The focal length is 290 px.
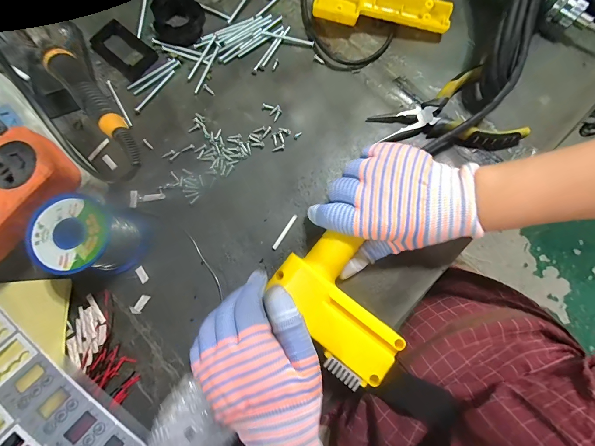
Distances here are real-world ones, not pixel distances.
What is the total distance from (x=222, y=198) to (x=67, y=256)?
0.451 feet

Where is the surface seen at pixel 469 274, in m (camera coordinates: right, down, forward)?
(0.231, 0.070, 0.390)

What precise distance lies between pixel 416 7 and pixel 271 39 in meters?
0.168

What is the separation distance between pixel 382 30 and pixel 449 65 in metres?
0.087

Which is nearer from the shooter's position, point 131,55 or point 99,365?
point 99,365

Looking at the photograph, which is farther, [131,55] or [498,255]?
[498,255]

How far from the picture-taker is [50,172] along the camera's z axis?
24.4 centimetres

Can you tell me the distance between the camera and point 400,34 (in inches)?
13.27

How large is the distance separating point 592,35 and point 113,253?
1.806ft

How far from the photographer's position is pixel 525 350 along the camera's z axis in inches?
11.05

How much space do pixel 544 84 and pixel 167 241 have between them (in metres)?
0.443

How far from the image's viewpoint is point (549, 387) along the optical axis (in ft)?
0.640

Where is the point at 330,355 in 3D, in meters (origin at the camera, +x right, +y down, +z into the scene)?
(0.026, 0.105, 0.230)

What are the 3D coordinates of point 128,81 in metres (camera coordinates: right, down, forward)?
(-0.194, -0.162, 0.334)

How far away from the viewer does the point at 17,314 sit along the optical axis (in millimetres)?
280

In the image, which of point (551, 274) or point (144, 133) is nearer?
point (144, 133)

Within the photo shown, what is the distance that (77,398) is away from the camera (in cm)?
26.2

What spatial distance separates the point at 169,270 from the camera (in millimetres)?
291

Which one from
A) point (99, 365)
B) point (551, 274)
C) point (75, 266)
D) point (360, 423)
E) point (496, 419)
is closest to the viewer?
point (496, 419)

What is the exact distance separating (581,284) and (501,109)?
1.093 m

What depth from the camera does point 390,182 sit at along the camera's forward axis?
230mm

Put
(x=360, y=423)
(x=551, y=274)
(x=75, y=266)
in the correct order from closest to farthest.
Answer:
1. (x=75, y=266)
2. (x=360, y=423)
3. (x=551, y=274)

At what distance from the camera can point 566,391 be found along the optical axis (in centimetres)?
18.2
